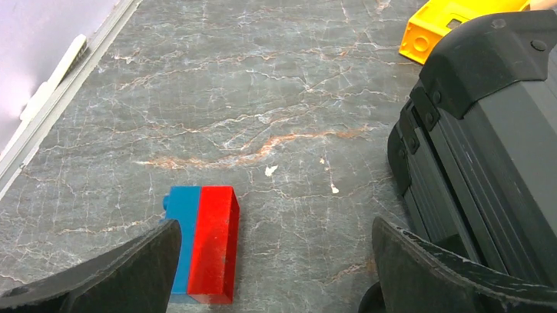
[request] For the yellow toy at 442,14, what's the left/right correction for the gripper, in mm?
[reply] 155 mm to the right.
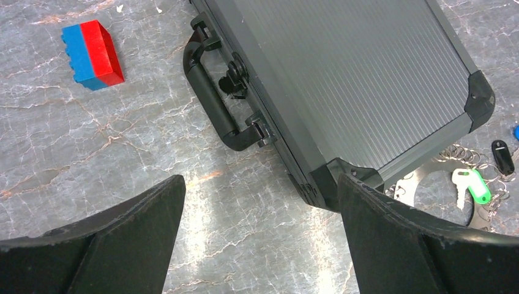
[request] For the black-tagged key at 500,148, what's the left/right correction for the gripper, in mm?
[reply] 328 mm to the right.
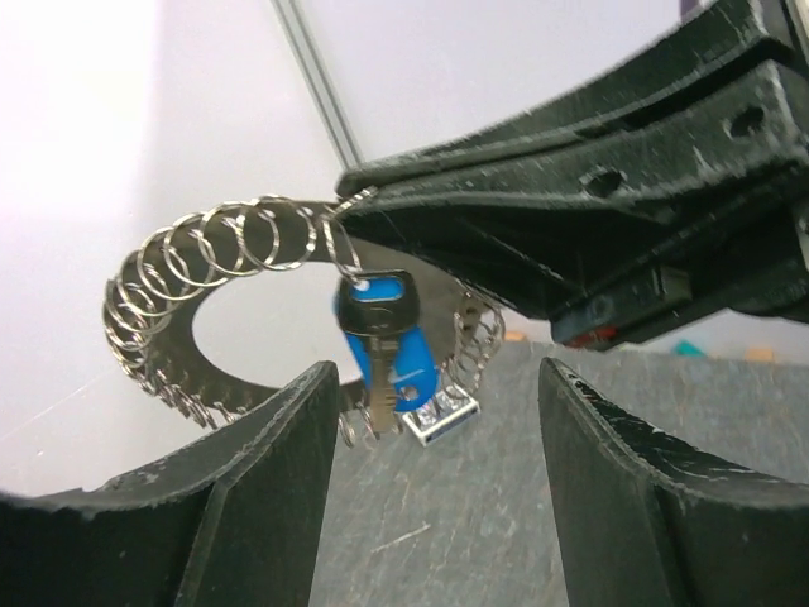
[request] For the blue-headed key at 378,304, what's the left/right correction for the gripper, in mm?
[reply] 18 mm to the left.
